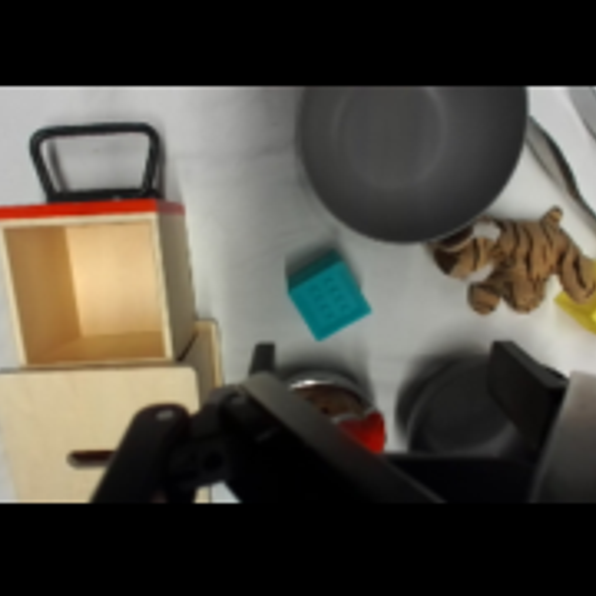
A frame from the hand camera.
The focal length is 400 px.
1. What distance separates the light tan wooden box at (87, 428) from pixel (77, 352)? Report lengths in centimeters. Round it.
7
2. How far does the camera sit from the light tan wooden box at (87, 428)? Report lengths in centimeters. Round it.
32
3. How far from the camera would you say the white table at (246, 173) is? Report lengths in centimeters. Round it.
37
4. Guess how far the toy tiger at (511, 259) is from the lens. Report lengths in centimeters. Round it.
34
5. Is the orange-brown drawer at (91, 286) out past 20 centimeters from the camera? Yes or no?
yes
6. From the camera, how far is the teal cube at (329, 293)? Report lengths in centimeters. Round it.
36
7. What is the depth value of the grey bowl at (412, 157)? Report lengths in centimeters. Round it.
37
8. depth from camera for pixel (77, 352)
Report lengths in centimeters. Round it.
34
